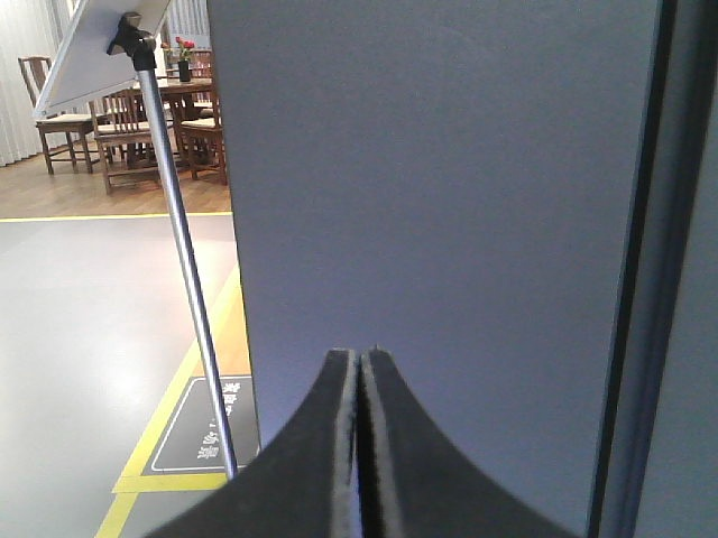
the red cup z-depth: Not in view
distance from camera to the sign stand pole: 898 mm
